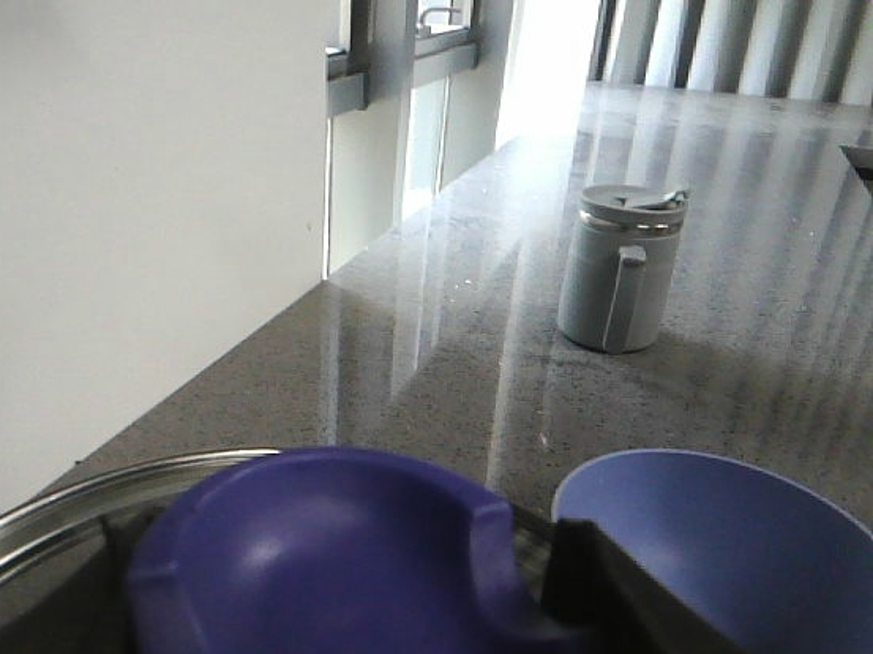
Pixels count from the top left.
I need to move sideways to line up with the blue bowl at column 747, row 555, and the move is 19.0 centimeters to the right.
Moving straight along its axis, the tool tip reaches the level of the blue bowl at column 747, row 555 after 22.7 centimeters.
In camera coordinates, the purple-blue lid knob at column 337, row 618 has a depth of 9.3 centimeters.
